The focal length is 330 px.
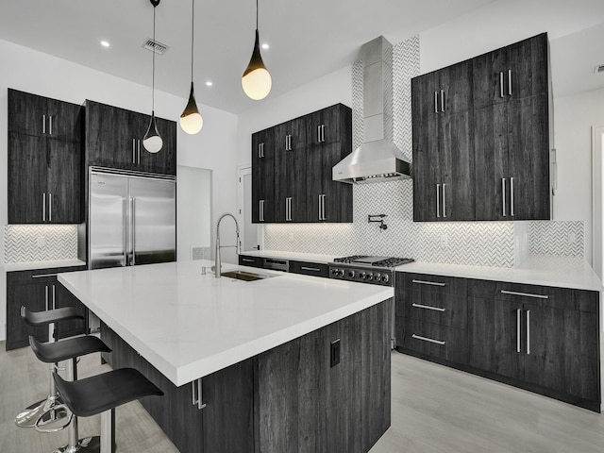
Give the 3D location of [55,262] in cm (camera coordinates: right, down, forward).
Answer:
(-289, 43, 382)

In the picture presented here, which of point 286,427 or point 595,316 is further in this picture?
point 595,316

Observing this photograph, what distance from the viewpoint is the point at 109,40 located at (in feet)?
12.0

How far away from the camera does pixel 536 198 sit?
2.65m

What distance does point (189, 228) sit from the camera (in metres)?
5.67

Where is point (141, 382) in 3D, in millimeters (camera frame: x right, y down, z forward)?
(-658, 639, 1331)

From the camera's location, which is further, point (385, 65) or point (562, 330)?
point (385, 65)

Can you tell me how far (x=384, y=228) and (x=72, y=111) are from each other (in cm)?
404

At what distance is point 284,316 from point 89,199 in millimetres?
3557

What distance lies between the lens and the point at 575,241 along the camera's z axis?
13.5ft

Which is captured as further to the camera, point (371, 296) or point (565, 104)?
point (565, 104)

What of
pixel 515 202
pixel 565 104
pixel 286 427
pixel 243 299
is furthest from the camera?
pixel 565 104

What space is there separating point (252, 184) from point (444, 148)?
3.01m

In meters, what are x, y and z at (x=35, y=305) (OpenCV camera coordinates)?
(-2.88, 0.85, 3.51)

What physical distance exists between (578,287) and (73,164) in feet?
16.8

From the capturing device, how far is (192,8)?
3.14 meters

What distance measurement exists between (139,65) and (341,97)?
2.68 metres

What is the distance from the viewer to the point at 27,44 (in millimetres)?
3777

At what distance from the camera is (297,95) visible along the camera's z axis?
5.02 meters

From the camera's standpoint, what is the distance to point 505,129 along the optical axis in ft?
9.18

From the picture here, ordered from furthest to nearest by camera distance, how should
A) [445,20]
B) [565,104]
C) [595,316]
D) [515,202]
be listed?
[565,104]
[445,20]
[515,202]
[595,316]

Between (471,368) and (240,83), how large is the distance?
4610 millimetres

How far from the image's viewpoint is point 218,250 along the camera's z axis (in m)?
2.30
